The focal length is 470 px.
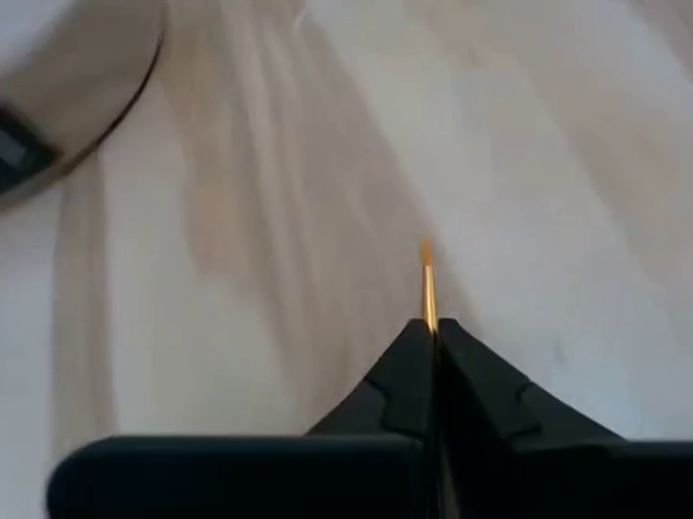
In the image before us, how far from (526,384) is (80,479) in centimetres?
5.9

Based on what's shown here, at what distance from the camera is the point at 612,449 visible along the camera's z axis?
0.114 feet

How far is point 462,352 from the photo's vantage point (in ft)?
0.280

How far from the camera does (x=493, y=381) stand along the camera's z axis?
0.073 meters

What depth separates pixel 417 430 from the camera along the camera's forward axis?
6.0 cm

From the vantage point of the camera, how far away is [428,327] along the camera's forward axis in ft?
0.330

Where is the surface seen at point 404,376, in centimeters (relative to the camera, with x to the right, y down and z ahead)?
(1.0, 1.9, 7.5)

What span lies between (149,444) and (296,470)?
11mm

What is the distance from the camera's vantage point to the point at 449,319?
10.7 cm

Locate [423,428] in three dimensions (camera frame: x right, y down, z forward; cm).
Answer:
(1.0, 2.3, 6.1)

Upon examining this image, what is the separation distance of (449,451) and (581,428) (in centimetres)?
3.5

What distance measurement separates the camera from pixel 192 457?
0.036 metres

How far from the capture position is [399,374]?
7.6cm

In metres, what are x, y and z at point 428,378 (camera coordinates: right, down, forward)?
(0.013, 0.019, 0.075)

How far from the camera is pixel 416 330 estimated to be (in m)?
0.098
